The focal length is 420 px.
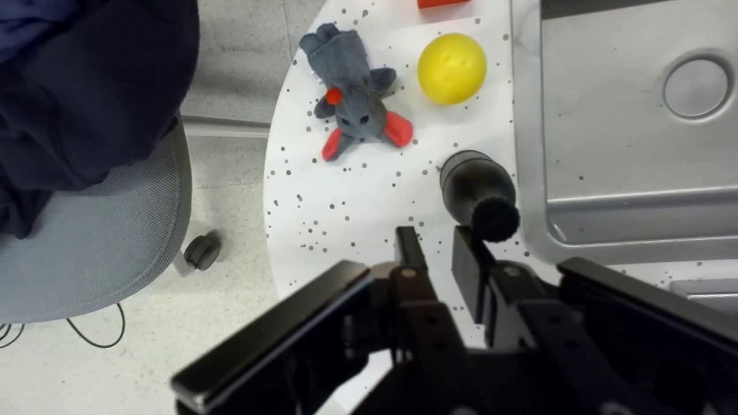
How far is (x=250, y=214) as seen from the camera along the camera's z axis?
0.920 metres

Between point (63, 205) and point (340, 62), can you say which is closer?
point (340, 62)

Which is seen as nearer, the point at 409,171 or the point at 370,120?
the point at 370,120

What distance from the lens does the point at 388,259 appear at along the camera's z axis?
0.275 meters

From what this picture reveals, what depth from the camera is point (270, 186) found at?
0.279 meters

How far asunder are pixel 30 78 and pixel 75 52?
2.36 inches

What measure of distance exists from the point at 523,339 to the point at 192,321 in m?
1.055

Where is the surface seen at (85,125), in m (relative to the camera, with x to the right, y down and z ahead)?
(-0.226, -0.065, 0.338)

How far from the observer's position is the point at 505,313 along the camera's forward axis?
4.36 inches

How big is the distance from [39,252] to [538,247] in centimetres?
49.2

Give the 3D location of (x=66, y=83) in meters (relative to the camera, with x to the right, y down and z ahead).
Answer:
(-0.232, -0.095, 0.325)

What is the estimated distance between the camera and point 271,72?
0.835 metres

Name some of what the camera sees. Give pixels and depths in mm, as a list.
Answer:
- metal sink (622, 150): 298 mm
- grey plush mouse (354, 86): 215 mm

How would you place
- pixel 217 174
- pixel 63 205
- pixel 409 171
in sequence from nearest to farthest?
pixel 409 171 → pixel 63 205 → pixel 217 174

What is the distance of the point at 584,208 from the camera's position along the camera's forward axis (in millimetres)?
306

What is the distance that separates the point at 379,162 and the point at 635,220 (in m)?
0.183

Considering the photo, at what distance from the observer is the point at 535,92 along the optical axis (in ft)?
0.773

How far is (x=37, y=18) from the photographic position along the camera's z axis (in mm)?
311
